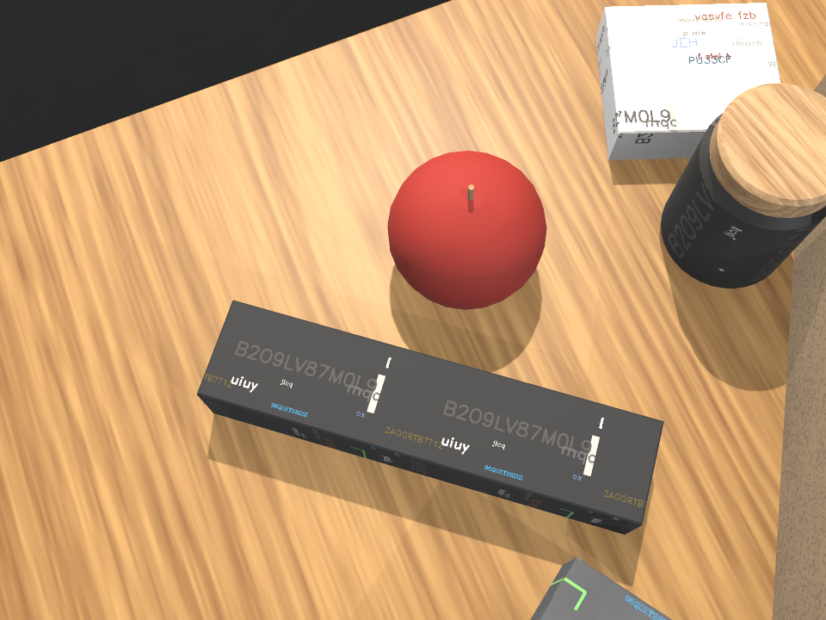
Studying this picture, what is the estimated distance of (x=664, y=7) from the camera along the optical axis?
49.2 centimetres

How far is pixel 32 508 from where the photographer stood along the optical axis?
17.19 inches

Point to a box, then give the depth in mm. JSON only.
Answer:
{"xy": [434, 417], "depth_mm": 411}

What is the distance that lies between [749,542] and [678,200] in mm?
161

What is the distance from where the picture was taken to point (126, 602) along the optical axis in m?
0.422

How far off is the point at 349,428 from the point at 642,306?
162 mm

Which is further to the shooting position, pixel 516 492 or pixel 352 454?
pixel 352 454

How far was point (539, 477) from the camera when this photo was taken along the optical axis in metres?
0.402

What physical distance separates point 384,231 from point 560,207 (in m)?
0.092

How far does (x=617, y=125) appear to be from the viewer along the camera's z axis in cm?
47.1

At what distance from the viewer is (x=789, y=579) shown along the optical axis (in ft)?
1.332

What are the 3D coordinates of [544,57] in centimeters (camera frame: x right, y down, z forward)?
(7.2, -13.9, 51.6)

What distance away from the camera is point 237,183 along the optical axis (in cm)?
49.2

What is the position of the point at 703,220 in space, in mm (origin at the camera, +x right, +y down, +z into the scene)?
(130, -40, 422)

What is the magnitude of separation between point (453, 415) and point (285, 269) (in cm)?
12.4

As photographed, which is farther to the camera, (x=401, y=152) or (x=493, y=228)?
(x=401, y=152)

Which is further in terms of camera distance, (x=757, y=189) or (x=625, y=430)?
(x=625, y=430)

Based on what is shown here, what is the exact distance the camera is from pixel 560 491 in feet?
1.312
